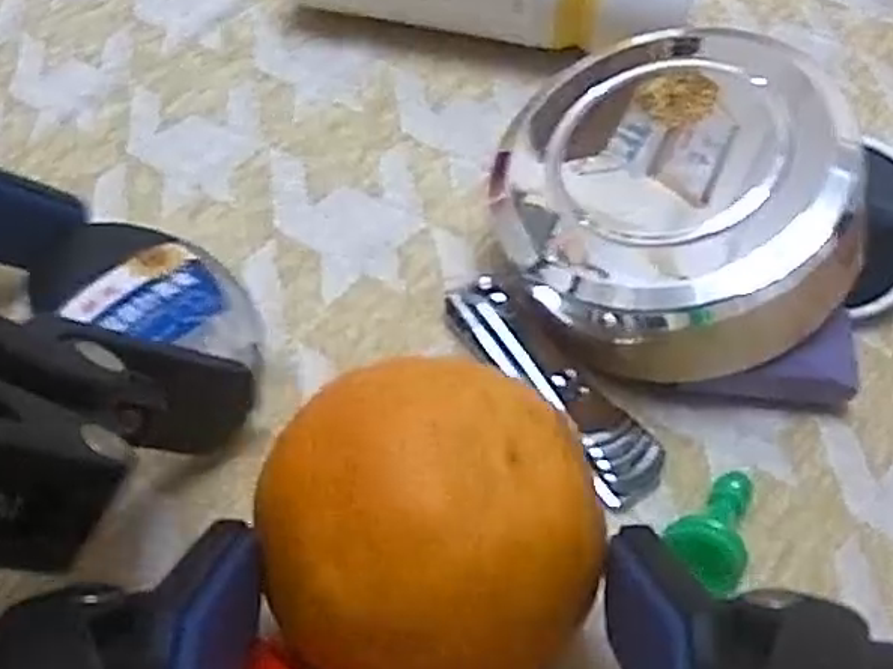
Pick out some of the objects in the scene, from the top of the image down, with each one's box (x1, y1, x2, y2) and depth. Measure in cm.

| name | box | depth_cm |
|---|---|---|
| round silver tin | [489, 29, 864, 382] | 20.9 |
| green push pin | [663, 471, 755, 597] | 18.5 |

